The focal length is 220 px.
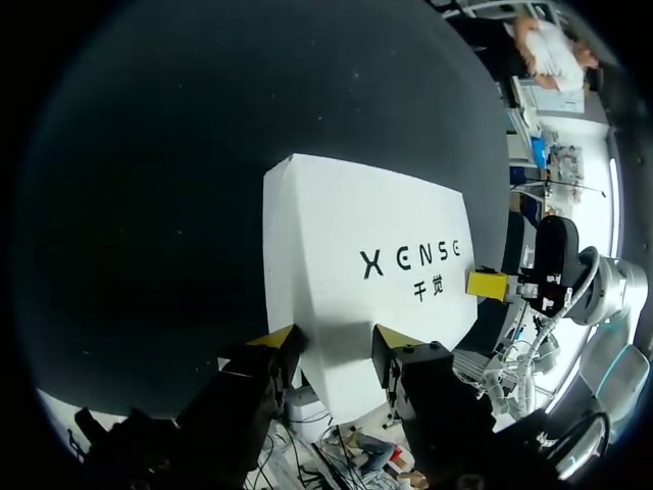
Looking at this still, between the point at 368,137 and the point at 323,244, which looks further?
the point at 368,137

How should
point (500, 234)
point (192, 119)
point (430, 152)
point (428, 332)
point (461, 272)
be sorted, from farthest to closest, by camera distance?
point (500, 234)
point (430, 152)
point (461, 272)
point (428, 332)
point (192, 119)

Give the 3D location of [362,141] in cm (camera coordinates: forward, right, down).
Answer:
(16.7, 2.3, -9.6)

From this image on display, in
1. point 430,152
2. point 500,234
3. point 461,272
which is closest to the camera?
point 461,272

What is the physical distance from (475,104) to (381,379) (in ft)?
1.60

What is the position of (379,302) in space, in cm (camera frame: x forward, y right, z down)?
(12.1, 2.5, 2.9)

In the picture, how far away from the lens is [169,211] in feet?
0.33

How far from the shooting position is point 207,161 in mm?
108

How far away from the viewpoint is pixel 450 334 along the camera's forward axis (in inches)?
6.88

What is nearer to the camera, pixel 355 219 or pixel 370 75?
pixel 355 219

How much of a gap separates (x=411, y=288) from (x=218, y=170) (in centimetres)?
14.9

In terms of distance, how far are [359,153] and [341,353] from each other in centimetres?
15.1

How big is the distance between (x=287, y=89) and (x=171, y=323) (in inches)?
7.36

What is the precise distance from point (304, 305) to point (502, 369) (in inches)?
76.04

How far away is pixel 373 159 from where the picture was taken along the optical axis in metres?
0.18

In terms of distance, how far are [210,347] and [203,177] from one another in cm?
12.0

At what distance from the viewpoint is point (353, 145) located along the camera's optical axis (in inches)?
6.39

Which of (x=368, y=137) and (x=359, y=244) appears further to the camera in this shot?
(x=368, y=137)

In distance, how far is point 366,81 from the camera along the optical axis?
0.15 m

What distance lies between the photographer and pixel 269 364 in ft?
0.24

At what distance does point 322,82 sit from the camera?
0.443 ft

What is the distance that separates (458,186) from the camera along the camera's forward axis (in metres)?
0.27

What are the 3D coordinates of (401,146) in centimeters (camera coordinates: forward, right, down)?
(19.1, 6.6, -10.7)
